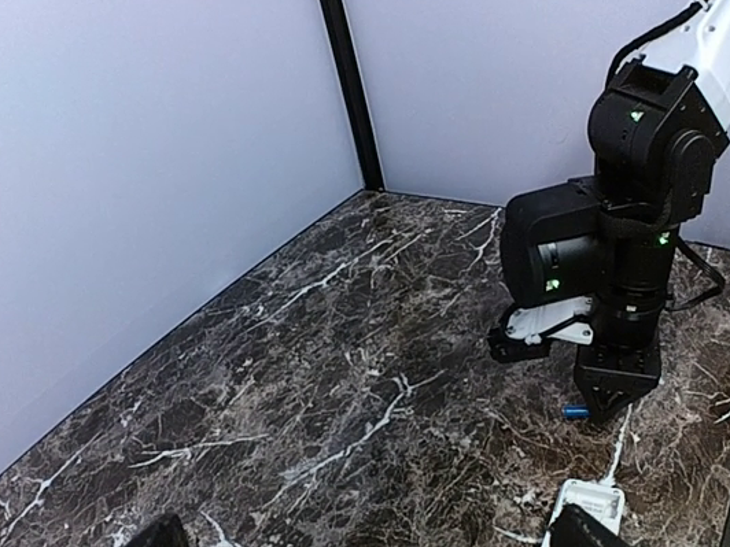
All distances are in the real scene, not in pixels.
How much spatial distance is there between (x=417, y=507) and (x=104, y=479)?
1.143 feet

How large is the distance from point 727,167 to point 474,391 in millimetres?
515

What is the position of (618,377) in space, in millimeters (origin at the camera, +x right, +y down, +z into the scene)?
(185, 74, 303)

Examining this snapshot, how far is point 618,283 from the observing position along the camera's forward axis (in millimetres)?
285

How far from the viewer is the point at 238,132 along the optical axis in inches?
28.73

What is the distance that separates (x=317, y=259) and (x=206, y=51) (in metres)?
0.38

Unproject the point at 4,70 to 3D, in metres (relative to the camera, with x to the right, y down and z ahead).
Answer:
(-0.443, -0.256, 0.426)

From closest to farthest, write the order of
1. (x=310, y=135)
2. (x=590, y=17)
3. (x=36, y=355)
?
(x=36, y=355) < (x=590, y=17) < (x=310, y=135)

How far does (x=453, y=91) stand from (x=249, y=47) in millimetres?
361

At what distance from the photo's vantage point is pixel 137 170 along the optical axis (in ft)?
1.99

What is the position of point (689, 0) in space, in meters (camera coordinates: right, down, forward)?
(0.437, -0.373, 0.456)

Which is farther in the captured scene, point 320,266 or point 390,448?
point 320,266

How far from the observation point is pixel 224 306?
68.0cm

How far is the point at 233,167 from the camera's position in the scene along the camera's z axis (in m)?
0.73

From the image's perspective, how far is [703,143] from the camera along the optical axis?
21.0 centimetres

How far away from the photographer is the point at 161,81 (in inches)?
23.74

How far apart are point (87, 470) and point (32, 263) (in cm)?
27.3

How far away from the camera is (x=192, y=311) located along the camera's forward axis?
2.362ft

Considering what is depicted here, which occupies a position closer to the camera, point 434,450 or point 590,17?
point 434,450

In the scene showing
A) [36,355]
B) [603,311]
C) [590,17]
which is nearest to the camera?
[603,311]

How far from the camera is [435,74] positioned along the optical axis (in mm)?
788

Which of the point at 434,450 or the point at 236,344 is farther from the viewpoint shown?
the point at 236,344

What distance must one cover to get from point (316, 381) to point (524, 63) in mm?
575
